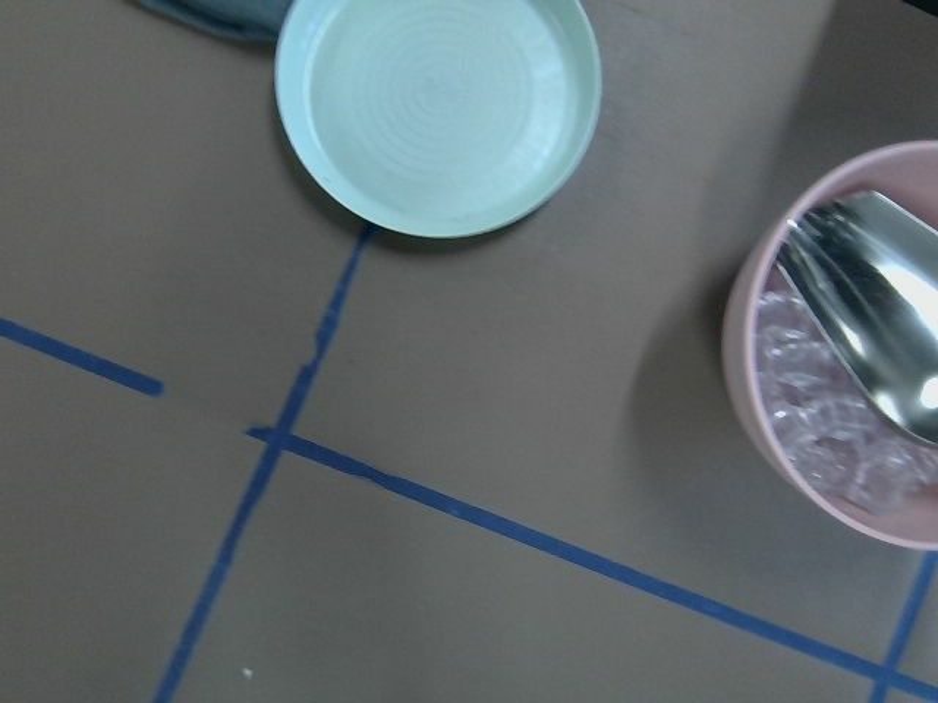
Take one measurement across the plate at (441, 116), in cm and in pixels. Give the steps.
Actual size: about 18.2 cm
Opposite edges: (282, 118), (597, 118)
Size in pixels = 597 - 282 = 315 px
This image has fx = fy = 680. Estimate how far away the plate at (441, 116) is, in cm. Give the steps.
Distance from the camera = focal length * actual size / size in pixels = 680 * 18.2 / 315 = 39.3 cm
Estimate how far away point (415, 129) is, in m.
0.40
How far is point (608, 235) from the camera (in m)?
0.41
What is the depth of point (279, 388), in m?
0.39
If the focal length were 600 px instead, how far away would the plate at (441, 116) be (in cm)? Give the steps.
Distance from the camera = focal length * actual size / size in pixels = 600 * 18.2 / 315 = 34.7 cm
